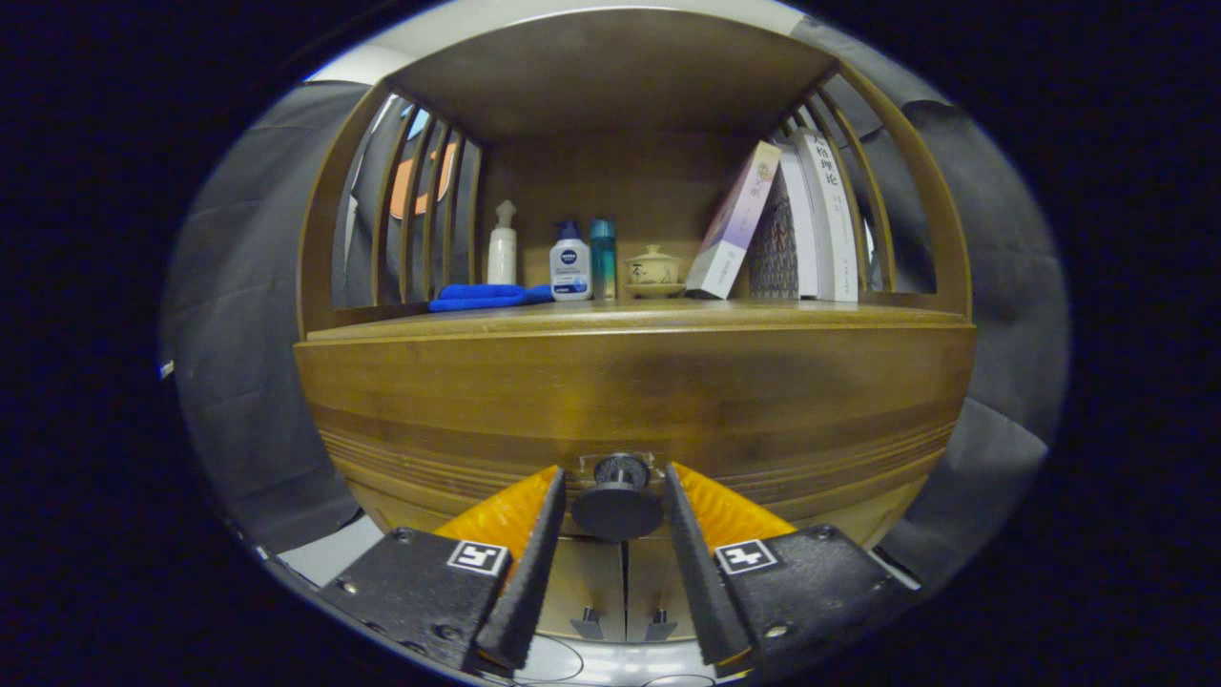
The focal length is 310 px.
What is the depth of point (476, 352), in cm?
13.6
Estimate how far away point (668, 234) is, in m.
0.45
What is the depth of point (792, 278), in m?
0.31
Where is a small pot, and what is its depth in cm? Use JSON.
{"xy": [654, 265], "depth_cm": 38.6}
